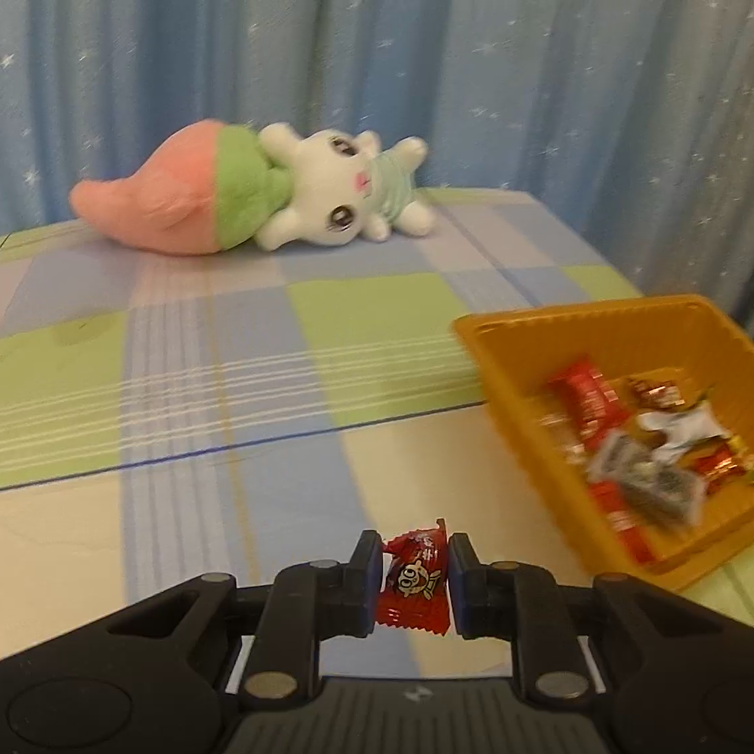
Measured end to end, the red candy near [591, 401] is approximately 55 mm.
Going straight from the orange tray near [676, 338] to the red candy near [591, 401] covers 149 mm.
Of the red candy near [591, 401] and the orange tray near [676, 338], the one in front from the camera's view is the red candy.
